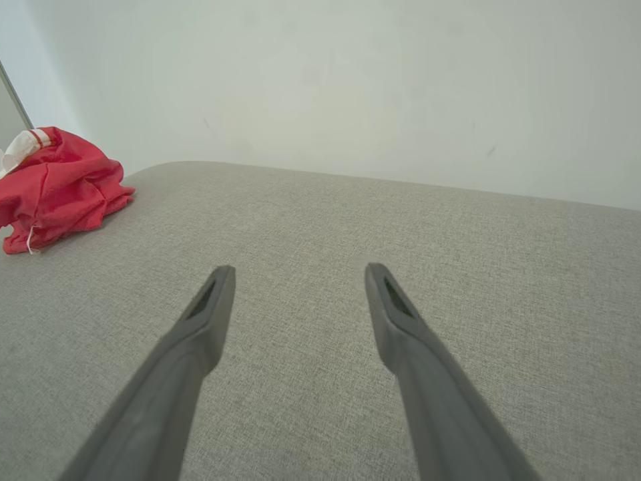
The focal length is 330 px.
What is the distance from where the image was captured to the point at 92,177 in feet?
1.282

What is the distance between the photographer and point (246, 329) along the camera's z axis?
0.221 metres

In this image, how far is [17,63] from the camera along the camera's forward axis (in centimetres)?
87.7

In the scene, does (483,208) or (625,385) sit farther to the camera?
(483,208)

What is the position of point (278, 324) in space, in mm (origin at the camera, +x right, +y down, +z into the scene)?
(-29, 58, 221)

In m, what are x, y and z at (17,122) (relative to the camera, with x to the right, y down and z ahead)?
(-0.834, -0.327, 0.872)

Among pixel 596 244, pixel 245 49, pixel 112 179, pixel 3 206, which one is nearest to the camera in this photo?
pixel 596 244

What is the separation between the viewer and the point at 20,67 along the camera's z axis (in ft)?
2.903

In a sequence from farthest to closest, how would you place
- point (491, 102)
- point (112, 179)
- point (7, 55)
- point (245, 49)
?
point (7, 55)
point (245, 49)
point (491, 102)
point (112, 179)

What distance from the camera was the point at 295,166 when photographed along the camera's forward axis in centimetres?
69.1

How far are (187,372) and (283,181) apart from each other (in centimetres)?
38.5

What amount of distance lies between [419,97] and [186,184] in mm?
375

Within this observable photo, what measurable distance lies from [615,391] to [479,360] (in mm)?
66

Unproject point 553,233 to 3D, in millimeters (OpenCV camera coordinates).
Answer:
(199, -6, 282)

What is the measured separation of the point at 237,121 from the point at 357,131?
272 mm

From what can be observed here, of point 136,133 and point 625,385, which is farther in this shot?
point 136,133

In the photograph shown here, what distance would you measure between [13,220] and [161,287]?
0.660 ft

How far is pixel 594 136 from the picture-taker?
44.2 centimetres

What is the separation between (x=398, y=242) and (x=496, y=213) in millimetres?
111

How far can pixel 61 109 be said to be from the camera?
0.985 meters

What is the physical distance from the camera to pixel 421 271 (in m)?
0.249

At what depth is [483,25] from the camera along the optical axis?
1.461ft

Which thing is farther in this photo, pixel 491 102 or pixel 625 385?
pixel 491 102
